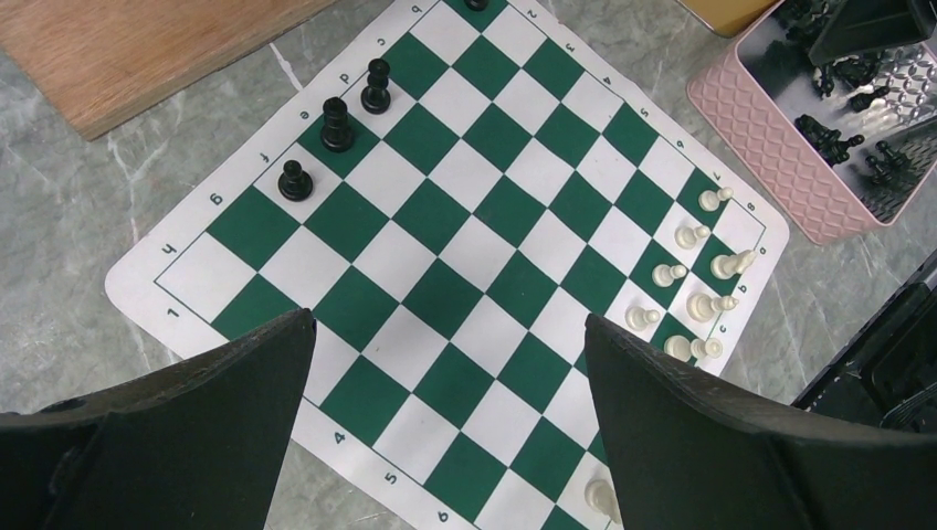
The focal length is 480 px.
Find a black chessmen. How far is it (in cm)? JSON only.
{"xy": [376, 96], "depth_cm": 29.4}
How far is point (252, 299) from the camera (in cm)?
26.5
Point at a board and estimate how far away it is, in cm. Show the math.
Pixel: (483, 226)
Edges: (317, 455), (607, 65)
Size in pixels = √((607 − 317)² + (455 − 65)²) = 486 px
Physical size ≈ 33.0 cm
Distance from the camera = focal length × physical size / size in pixels = 480 × 33.0 / 486 = 32.6 cm
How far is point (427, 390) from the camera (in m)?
0.28
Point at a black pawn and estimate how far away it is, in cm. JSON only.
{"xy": [294, 182], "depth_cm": 26.8}
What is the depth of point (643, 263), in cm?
33.3
